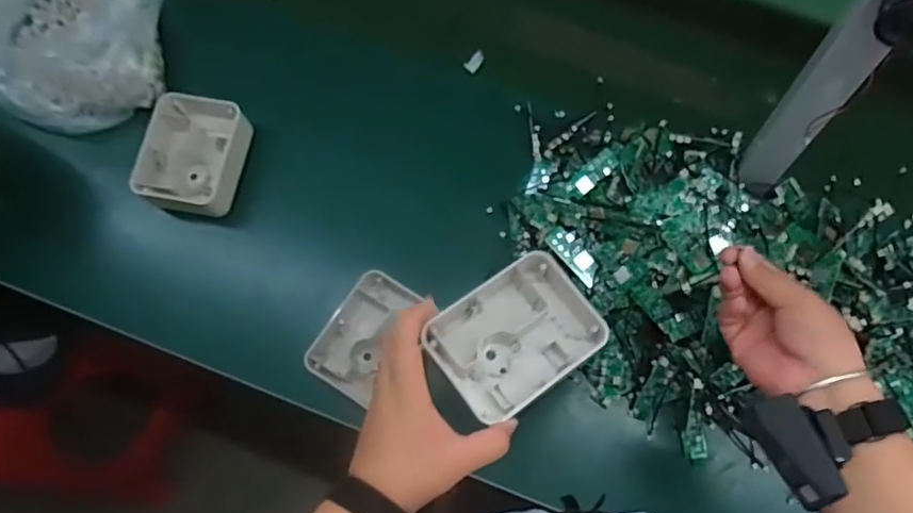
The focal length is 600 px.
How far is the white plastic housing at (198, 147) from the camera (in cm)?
69.5
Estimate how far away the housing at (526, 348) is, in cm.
49.0
